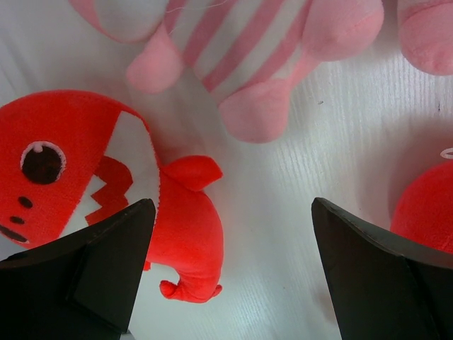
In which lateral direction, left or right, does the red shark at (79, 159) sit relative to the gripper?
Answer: left
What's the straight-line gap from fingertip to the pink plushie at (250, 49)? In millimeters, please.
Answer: roughly 82 mm
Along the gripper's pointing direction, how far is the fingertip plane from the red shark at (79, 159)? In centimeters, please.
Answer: roughly 2.1 cm
